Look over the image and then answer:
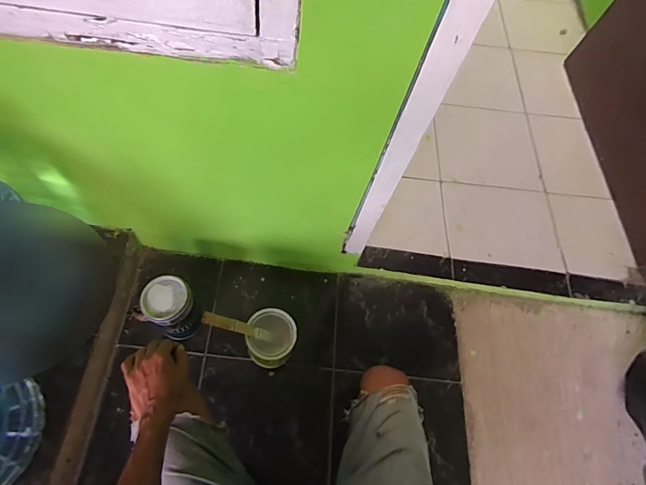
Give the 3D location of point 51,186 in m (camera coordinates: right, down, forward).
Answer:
(-0.586, -0.121, 0.773)

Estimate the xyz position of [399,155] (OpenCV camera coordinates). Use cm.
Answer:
(11.7, -13.5, 61.3)

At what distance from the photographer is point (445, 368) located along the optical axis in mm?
940

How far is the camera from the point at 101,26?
0.436 m

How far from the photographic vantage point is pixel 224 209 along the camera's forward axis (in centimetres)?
85.4

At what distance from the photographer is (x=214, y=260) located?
0.989 m

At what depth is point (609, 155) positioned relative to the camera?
49.69 inches

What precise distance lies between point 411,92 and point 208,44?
261 mm

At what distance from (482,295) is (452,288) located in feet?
0.250

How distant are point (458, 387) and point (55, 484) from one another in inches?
33.79

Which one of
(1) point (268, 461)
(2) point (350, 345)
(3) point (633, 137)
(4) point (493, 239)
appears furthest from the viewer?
(3) point (633, 137)

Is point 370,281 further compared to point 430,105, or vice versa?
point 370,281

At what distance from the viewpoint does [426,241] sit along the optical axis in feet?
3.471

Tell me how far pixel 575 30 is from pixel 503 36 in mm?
286

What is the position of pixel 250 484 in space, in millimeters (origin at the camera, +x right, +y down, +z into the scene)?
(-114, 373, 585)

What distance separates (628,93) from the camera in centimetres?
121.3

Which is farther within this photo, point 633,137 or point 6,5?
point 633,137

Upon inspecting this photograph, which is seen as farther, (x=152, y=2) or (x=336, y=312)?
(x=336, y=312)

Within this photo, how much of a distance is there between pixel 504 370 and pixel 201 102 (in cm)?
90.9

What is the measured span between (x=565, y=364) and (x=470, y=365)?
0.789 ft

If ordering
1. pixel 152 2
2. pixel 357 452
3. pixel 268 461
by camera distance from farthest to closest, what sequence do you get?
1. pixel 268 461
2. pixel 357 452
3. pixel 152 2

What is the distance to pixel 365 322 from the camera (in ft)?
3.164

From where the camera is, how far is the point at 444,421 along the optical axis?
2.905ft
